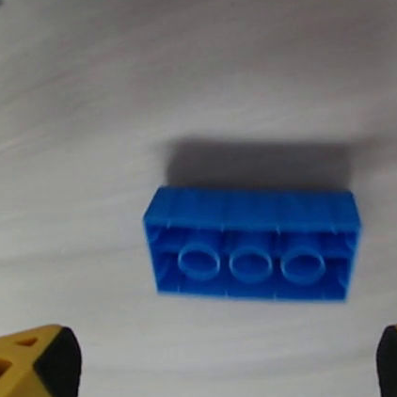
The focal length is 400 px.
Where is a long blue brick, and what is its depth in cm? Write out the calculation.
Location: (253, 258)
Endpoints: (148, 241), (357, 246)
Span in the image = sqrt((357 - 148)^2 + (246 - 241)^2) = 209 px
Real span ≈ 6.2 cm
Distance = focal length * real span / span in the image = 400 * 6.2 / 209 = 11.9 cm
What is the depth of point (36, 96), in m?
0.123
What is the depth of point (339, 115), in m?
0.115
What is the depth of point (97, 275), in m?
0.158
